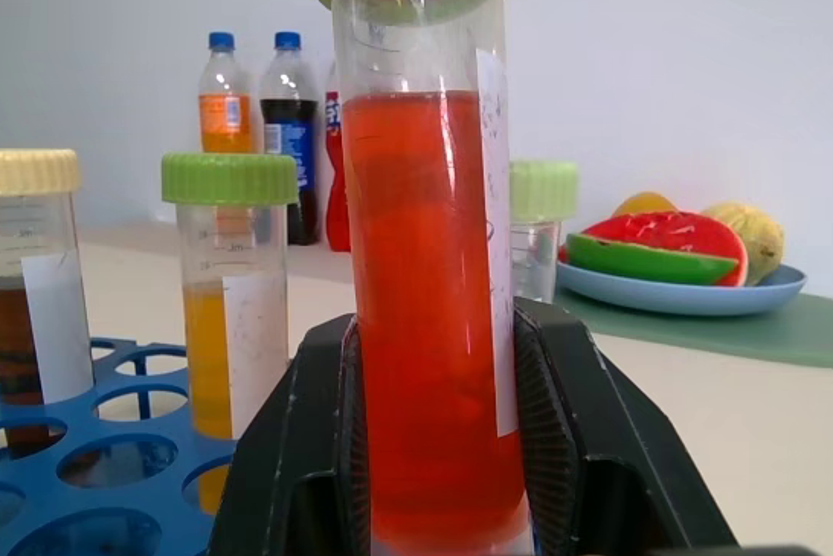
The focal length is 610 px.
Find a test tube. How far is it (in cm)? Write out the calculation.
Location: (231, 197)
Opposite edges: (229, 155), (229, 439)
Apparent size = 439 - 155 = 284 px
True size: about 7.9 cm
Distance from the camera = focal length * true size / apparent size = 610 * 7.9 / 284 = 17.0 cm
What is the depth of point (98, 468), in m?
0.166
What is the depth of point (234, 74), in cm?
73.6
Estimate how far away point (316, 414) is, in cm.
7.3
